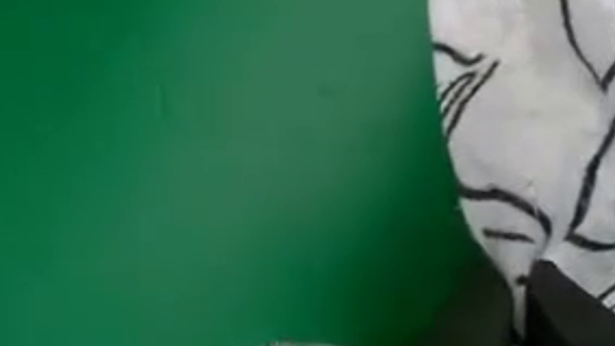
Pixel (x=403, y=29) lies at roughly 7 inches from the camera.
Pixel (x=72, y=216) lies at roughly 8 inches from the camera.
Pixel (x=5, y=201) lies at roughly 8 inches from the camera.
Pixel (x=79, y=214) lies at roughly 8 inches from the camera.
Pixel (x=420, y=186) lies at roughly 7 inches from the camera.
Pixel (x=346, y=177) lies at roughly 8 inches from the camera.
